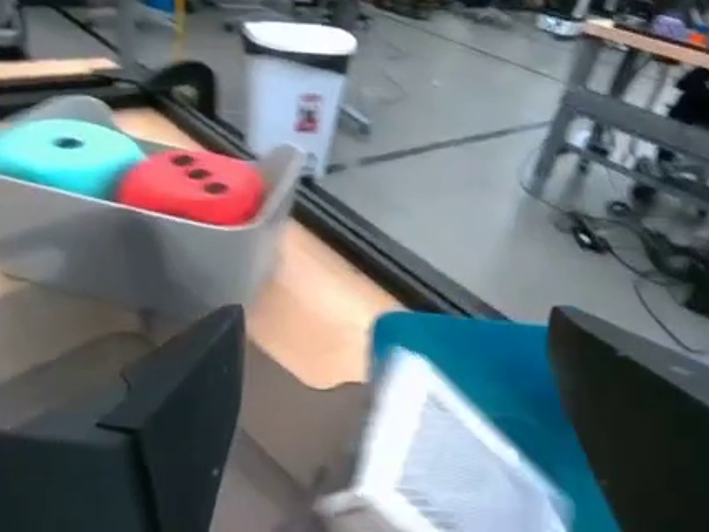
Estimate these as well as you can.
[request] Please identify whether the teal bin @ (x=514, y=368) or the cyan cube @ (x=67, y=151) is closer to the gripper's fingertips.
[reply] teal bin
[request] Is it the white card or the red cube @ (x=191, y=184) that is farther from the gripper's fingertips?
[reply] red cube
